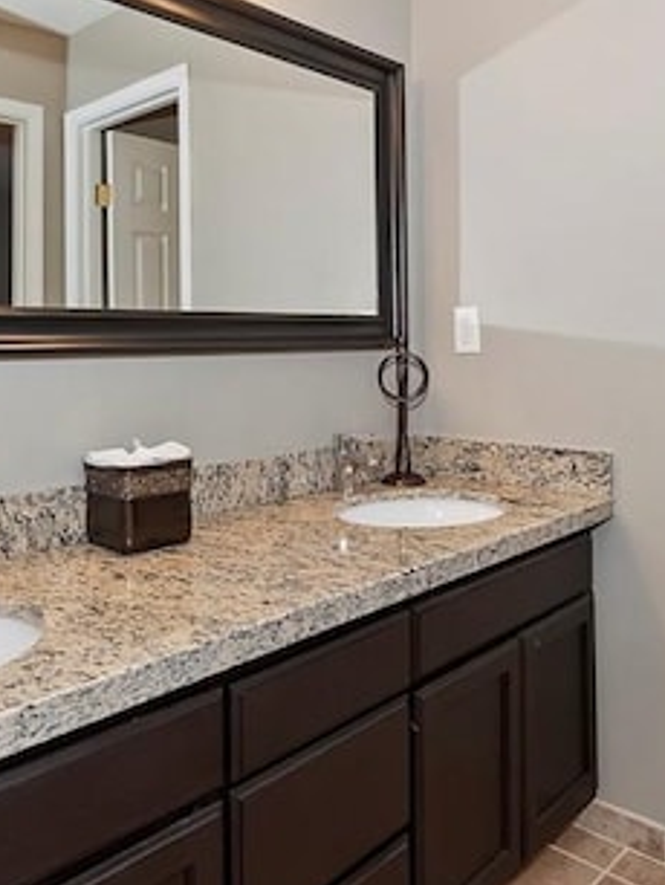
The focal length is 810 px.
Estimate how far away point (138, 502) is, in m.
1.413
